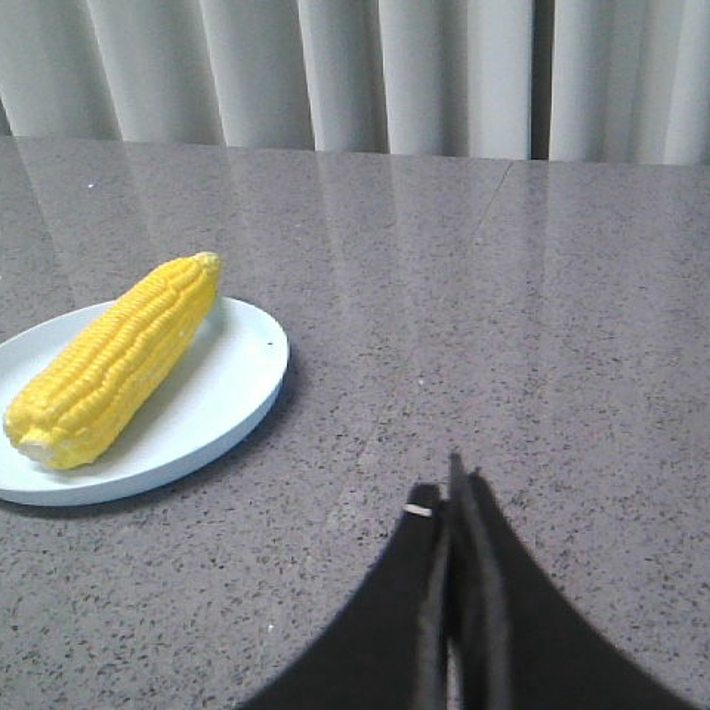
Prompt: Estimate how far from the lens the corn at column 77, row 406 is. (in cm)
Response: Depth: 35.1 centimetres.

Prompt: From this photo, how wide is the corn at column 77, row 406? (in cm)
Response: 4.7 centimetres wide.

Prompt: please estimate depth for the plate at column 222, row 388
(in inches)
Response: The camera is 16.6 inches from the plate at column 222, row 388.

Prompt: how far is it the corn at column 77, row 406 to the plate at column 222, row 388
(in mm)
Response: About 85 millimetres apart.

